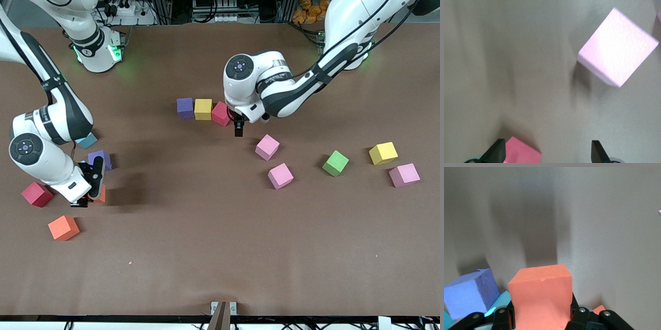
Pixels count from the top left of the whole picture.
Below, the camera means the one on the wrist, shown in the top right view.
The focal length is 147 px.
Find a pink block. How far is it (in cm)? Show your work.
Position in the image: (617, 47)
Endpoints: (594, 32), (637, 67)
Apparent size = sqrt((637 - 594)^2 + (67 - 32)^2) = 55 px
Physical size: about 5.9 cm
Depth = focal length * physical size / apparent size = 147 * 5.9 / 55 = 15.8 cm
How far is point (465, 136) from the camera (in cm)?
25.8
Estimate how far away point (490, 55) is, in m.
0.235
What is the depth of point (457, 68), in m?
0.244
